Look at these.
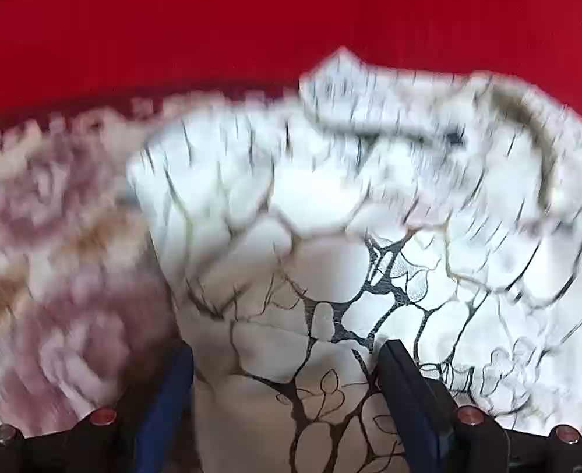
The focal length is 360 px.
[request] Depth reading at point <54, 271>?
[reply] roughly 5.9 inches
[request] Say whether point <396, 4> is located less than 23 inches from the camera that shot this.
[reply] yes
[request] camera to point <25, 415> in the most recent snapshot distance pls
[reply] roughly 4.2 inches
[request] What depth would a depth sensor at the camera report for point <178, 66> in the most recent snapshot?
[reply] roughly 13.2 inches
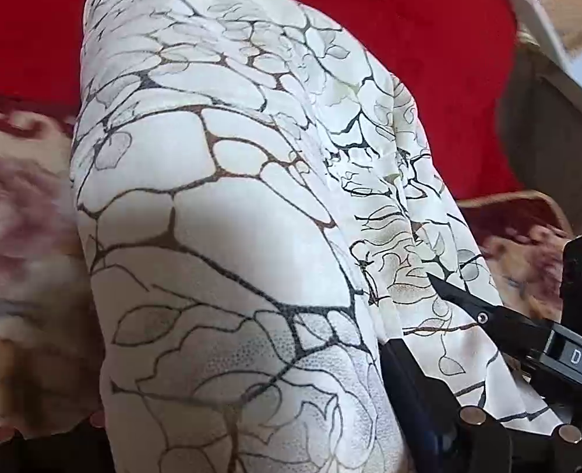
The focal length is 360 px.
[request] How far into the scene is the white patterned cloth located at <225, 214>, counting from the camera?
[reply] roughly 3.4 inches
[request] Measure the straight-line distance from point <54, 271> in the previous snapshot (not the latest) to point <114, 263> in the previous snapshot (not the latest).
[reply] roughly 1.4 inches
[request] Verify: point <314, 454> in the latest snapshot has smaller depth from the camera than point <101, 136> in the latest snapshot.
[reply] yes
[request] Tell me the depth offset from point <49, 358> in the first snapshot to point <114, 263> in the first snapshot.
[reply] roughly 1.2 inches
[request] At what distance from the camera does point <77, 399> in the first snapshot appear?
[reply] roughly 4.5 inches
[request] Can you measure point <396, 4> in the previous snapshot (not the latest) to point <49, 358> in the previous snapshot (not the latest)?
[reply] roughly 16.2 inches
